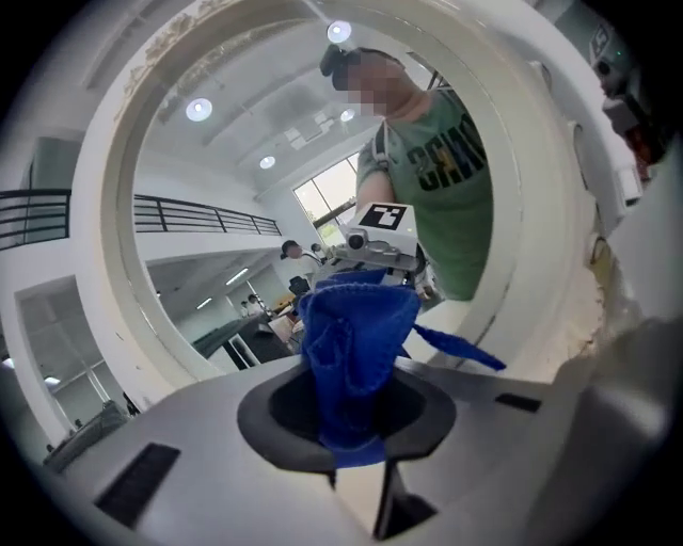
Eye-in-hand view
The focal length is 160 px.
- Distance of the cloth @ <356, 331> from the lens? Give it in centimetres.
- 8.3 centimetres.
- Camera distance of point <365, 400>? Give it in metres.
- 0.075 metres.
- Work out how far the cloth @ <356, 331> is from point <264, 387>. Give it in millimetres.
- 54 millimetres.
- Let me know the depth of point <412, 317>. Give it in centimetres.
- 8.0 centimetres.
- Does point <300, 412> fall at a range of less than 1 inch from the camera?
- No.
